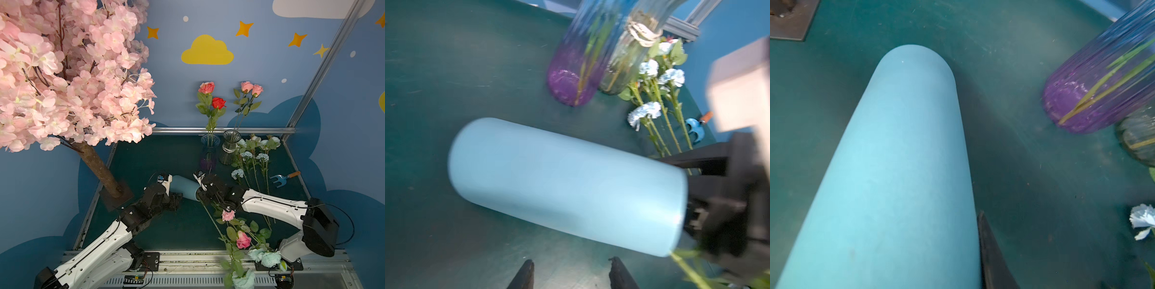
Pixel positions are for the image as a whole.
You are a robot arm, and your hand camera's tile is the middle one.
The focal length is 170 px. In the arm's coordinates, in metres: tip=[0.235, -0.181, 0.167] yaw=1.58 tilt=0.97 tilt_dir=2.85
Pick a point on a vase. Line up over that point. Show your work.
Vase: at (563, 184)
Spot straight below the gripper: (524, 252)
Error right in the image ≈ 0.001 m
Error up in the image ≈ 0.048 m
Image right, in the arm's axes = (cos(yaw), sin(yaw)) = (cos(1.58), sin(1.58)) = (-0.009, 1.000)
Image up, in the arm's axes = (-sin(yaw), cos(yaw)) = (-1.000, -0.009)
Move = error right * image right + error up * image up = 0.001 * (-0.009, 1.000) + 0.048 * (-1.000, -0.009) = (-0.048, 0.001) m
Target = tip + move = (0.235, -0.181) + (-0.048, 0.001) = (0.187, -0.180) m
Distance to move = sqrt((-0.048)^2 + 0.001^2) = 0.048 m
Lined up before moving (within 0.02 m)? 0.048 >= 0.02, so no
